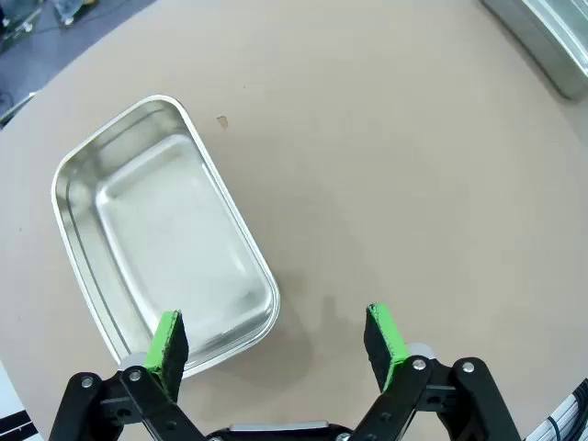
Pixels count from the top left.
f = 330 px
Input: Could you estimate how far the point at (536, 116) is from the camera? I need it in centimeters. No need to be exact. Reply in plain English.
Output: The distance between the lens and the point at (536, 116) is 25 cm.
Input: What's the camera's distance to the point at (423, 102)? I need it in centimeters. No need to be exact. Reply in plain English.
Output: The camera sees the point at (423, 102) at a depth of 26 cm.
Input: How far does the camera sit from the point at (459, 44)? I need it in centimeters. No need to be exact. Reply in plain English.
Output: Measured from the camera, the point at (459, 44) is 26 cm away.
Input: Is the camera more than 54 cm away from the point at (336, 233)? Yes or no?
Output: No
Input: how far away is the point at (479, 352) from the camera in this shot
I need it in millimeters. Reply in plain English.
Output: The camera sees the point at (479, 352) at a depth of 233 mm.
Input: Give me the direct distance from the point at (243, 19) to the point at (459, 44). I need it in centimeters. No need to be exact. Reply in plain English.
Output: Going straight from the point at (243, 19) to the point at (459, 44) covers 21 cm.
